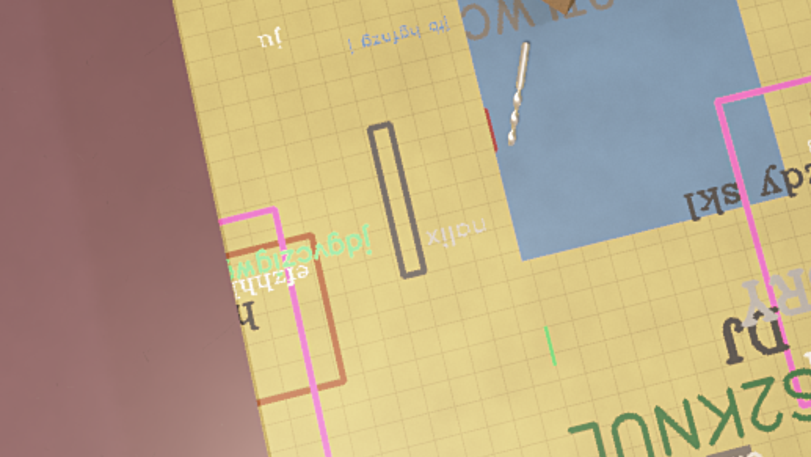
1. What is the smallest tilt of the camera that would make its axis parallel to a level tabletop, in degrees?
85
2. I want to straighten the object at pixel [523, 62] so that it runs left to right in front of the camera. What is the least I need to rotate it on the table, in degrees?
81
